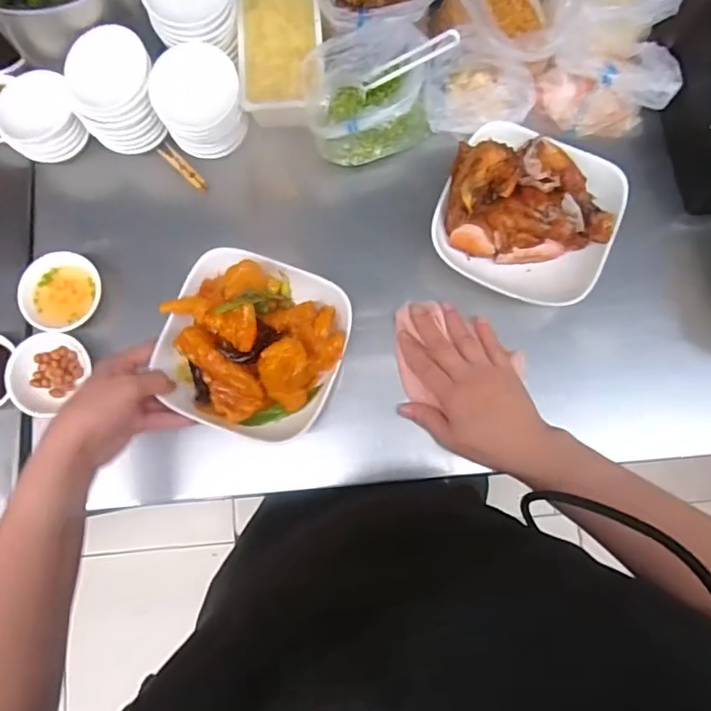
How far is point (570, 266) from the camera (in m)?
0.44
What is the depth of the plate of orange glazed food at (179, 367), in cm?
45.6
